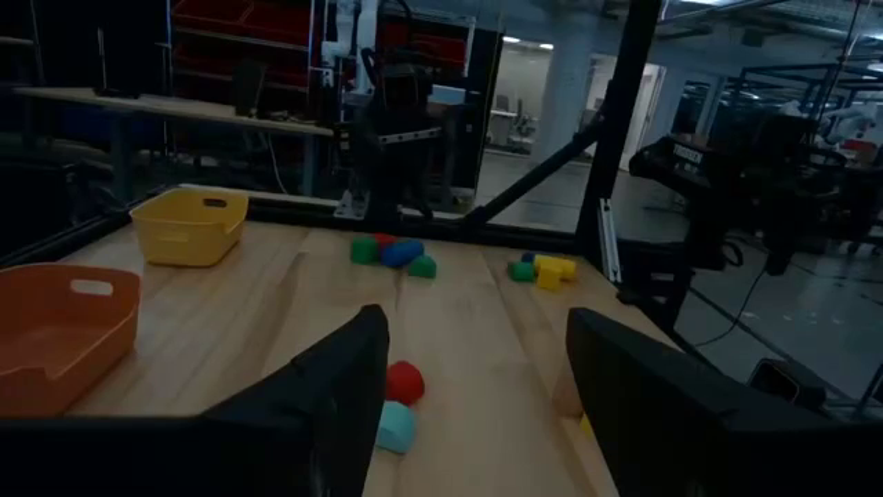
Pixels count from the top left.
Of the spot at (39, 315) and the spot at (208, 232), the spot at (208, 232) is higher.
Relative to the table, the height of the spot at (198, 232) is 4.4 centimetres.
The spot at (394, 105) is 21.2 centimetres above the table.
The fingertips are 19.3 centimetres off the table.
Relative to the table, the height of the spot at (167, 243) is 2.9 centimetres.
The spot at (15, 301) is 3.6 centimetres above the table.
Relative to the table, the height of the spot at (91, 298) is 3.4 centimetres.
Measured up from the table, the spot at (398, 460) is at 0.0 centimetres.
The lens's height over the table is 24.8 centimetres.
